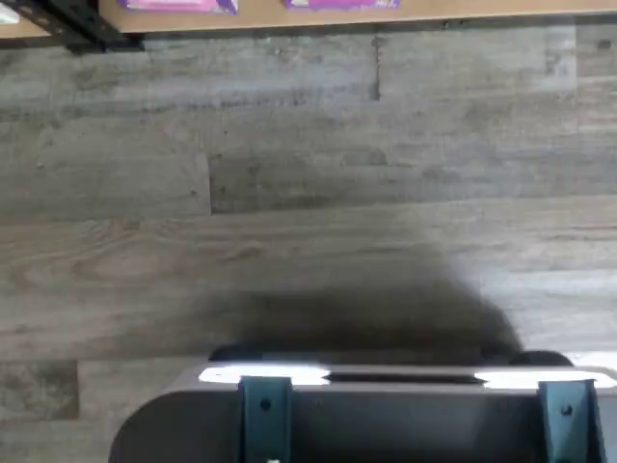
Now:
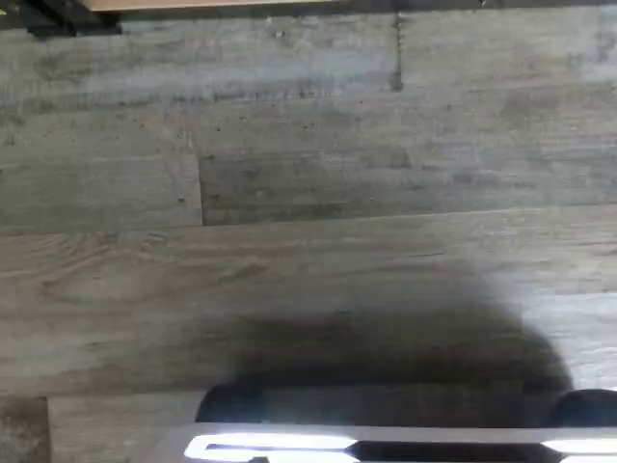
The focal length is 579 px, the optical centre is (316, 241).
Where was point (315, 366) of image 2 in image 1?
[306, 333]
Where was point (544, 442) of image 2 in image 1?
[476, 373]
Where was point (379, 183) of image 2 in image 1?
[360, 178]
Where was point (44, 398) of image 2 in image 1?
[75, 362]
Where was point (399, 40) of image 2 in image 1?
[378, 57]
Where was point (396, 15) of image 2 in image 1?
[375, 36]
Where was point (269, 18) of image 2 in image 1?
[268, 38]
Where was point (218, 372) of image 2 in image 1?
[223, 339]
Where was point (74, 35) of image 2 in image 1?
[105, 52]
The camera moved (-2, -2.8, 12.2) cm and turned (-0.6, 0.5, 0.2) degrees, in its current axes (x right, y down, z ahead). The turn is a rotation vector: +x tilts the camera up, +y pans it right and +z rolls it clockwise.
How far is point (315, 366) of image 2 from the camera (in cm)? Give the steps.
Same point in image 1: (306, 333)
Lens distortion: small
Corrected for the turn = (306, 333) rotated by (0.6, -0.5, -0.2) degrees = (301, 327)
Disparity in y = 327 − 366 = -39 px
Pixels from centre = 327 − 241 = 86 px
Depth = (focal length × move down − pixels from centre × move ahead) ÷ disparity = (579 × (-2.8) − 86 × 12.2) ÷ (-39) = (-1621.2 − 1049.2) ÷ (-39) = -2670.4 ÷ (-39) = 68.5 cm
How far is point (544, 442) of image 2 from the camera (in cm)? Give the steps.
Same point in image 1: (476, 373)
Lens distortion: small
Corrected for the turn = (476, 373) rotated by (0.6, -0.5, -0.2) degrees = (471, 366)
Disparity in y = 366 − 442 = -76 px
Pixels from centre = 366 − 241 = 125 px
Depth = (focal length × move down − pixels from centre × move ahead) ÷ disparity = (579 × (-2.8) − 125 × 12.2) ÷ (-76) = (-1621.2 − 1525) ÷ (-76) = -3146.2 ÷ (-76) = 41.4 cm
